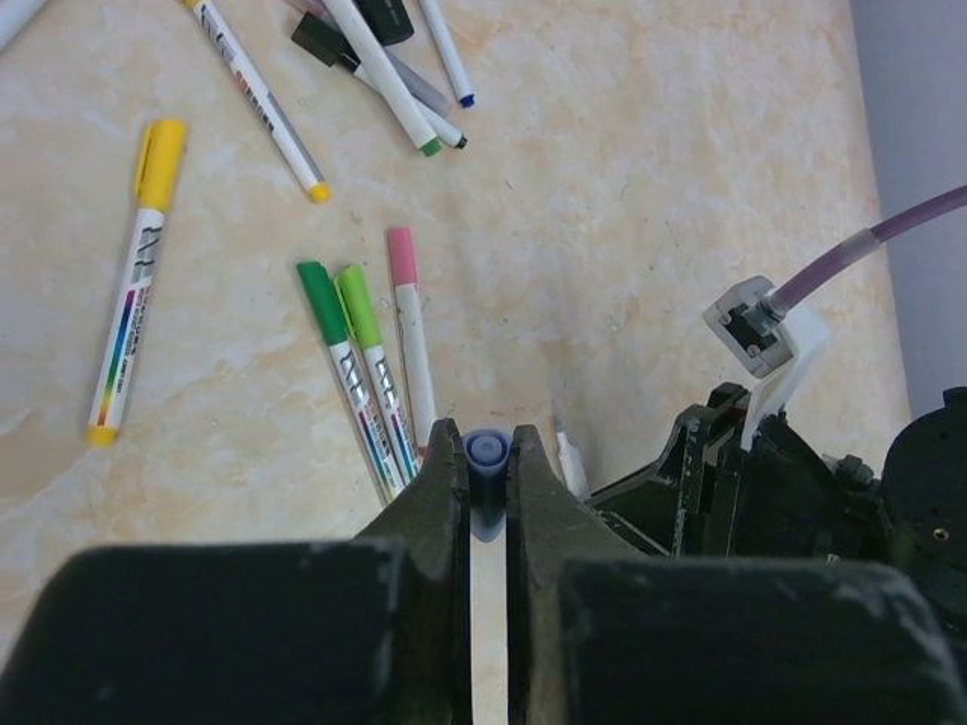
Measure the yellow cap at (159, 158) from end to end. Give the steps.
Actual span: about 4.0 cm
Edges: (148, 207), (169, 120)
Apparent span = sqrt((169 - 148)^2 + (207 - 120)^2) = 89 px
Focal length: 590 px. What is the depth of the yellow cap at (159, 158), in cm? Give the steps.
Distance = focal length * actual span / apparent span = 590 * 4.0 / 89 = 26.5 cm
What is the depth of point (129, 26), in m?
0.26
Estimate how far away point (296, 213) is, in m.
0.29
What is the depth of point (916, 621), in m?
0.03
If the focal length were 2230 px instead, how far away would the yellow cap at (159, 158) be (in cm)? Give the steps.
Distance = focal length * actual span / apparent span = 2230 * 4.0 / 89 = 100.2 cm
